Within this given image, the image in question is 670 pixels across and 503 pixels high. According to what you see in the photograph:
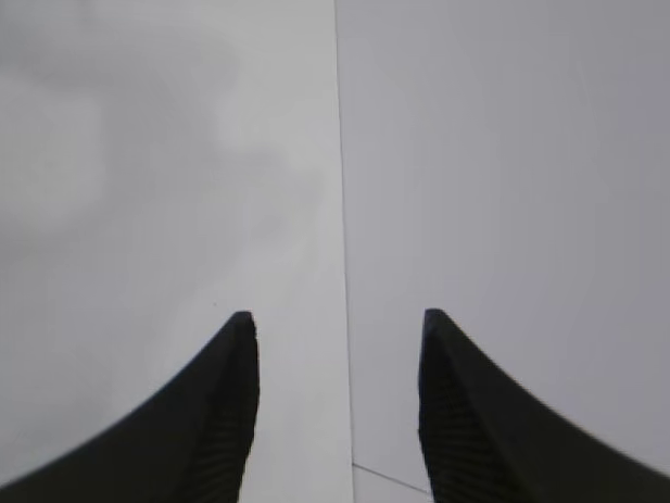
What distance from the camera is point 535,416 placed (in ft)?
0.259

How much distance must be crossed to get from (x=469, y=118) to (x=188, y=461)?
34.1 cm

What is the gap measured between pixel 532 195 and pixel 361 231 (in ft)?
0.441

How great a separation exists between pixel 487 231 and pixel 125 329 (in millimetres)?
246

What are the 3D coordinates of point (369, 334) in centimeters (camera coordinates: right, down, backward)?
(2.9, 6.8, -44.3)

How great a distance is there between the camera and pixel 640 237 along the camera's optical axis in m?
0.328

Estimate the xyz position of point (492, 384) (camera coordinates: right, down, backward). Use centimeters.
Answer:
(2.6, 2.2, -8.8)

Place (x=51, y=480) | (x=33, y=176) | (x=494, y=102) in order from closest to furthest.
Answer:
(x=51, y=480), (x=33, y=176), (x=494, y=102)

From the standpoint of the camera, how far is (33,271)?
0.704ft

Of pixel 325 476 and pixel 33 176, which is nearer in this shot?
pixel 33 176

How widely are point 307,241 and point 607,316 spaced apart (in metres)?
0.206

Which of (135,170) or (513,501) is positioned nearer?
(513,501)

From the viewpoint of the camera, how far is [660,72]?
1.009ft

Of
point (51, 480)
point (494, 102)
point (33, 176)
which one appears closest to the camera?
point (51, 480)

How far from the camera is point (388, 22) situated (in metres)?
0.384

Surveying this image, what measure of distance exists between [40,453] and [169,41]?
197 millimetres

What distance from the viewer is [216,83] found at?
300mm

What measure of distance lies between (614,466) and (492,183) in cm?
32.1

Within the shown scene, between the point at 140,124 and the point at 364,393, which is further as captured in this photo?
the point at 364,393

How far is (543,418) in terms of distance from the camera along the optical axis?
0.079 metres

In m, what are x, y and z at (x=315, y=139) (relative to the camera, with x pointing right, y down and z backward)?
(-0.014, -0.083, -0.392)

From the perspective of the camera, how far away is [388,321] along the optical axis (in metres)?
0.432

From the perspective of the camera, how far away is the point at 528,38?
33.9 centimetres
